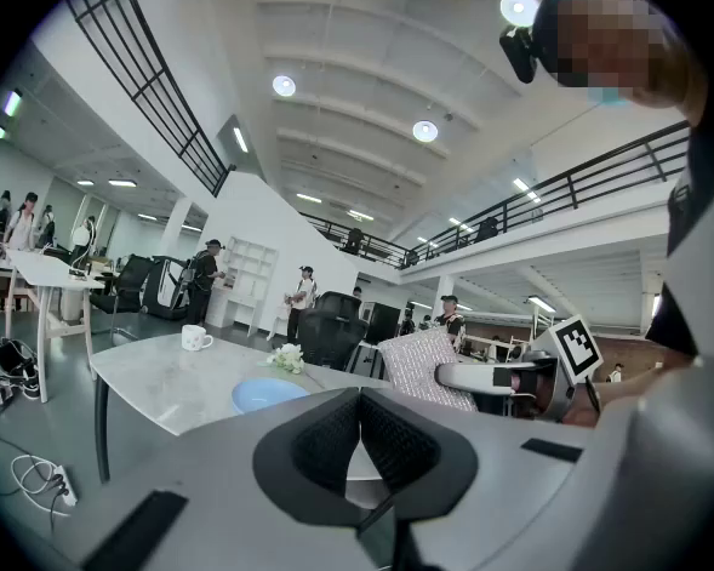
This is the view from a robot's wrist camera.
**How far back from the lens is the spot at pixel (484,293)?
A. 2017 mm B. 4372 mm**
B

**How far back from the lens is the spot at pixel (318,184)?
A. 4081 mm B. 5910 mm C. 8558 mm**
B

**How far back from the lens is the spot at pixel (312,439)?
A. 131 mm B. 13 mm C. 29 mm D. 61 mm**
D

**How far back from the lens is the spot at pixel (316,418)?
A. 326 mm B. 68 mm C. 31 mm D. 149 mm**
B

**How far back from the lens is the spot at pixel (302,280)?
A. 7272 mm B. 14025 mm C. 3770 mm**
C

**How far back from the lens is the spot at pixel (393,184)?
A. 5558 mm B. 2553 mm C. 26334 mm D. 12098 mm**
A

